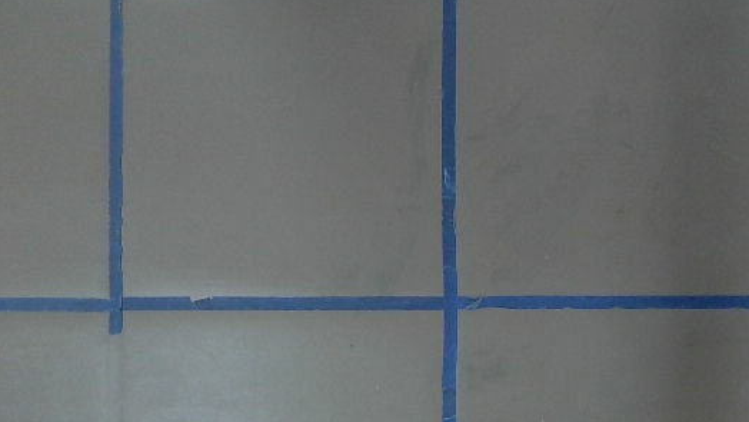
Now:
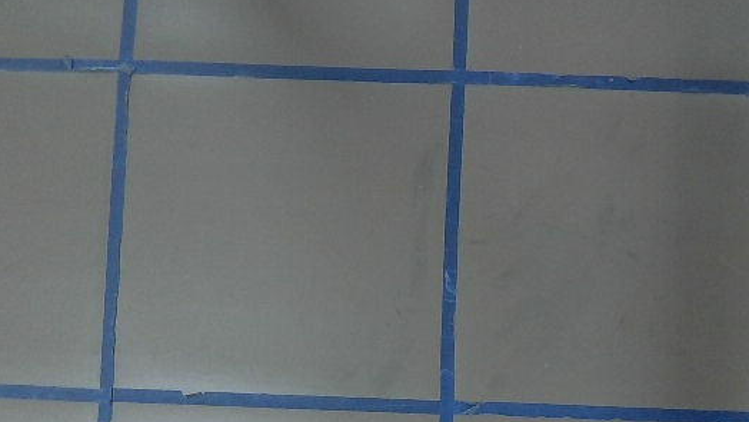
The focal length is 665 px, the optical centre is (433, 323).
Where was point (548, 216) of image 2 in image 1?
[543, 110]
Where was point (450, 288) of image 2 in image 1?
[450, 185]
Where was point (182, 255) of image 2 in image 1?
[183, 163]
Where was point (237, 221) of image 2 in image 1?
[236, 126]
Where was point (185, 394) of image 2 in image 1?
[193, 300]
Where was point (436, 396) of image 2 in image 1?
[440, 293]
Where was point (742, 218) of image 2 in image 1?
[735, 104]
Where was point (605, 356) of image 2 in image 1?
[604, 247]
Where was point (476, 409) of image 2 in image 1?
[479, 304]
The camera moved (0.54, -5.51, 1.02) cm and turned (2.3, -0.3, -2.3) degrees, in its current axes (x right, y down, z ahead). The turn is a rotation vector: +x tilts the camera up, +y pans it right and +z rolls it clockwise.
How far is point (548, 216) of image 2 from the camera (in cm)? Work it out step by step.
In image 1: (543, 110)
Lens distortion: small
With the camera's turn undone = (543, 110) rotated by (-2.3, 0.3, 2.3) degrees = (553, 143)
Parallax in y = 143 - 216 = -73 px
Pixels from centre = 143 - 323 = -180 px
Depth = (focal length * move down - pixels from centre * move ahead) / parallax = (665 * (-5.51) - (-180) * 1.02) / (-73) = (-3664.15 - (-183.6)) / (-73) = -3480.55 / (-73) = 47.7 cm
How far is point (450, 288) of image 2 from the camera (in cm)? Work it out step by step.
In image 1: (450, 185)
Lens distortion: small
With the camera's turn undone = (450, 185) rotated by (-2.3, 0.3, 2.3) degrees = (458, 213)
Parallax in y = 213 - 288 = -75 px
Pixels from centre = 213 - 323 = -110 px
Depth = (focal length * move down - pixels from centre * move ahead) / parallax = (665 * (-5.51) - (-110) * 1.02) / (-75) = (-3664.15 - (-112.2)) / (-75) = -3551.95 / (-75) = 47.4 cm
